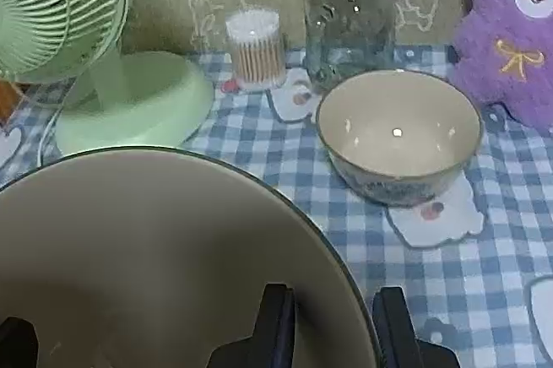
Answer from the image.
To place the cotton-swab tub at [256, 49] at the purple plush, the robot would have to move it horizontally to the right in the image.
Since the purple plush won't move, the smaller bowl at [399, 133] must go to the right in the image to meet it.
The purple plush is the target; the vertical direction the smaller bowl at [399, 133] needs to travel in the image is up.
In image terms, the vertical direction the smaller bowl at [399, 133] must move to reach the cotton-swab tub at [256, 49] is up.
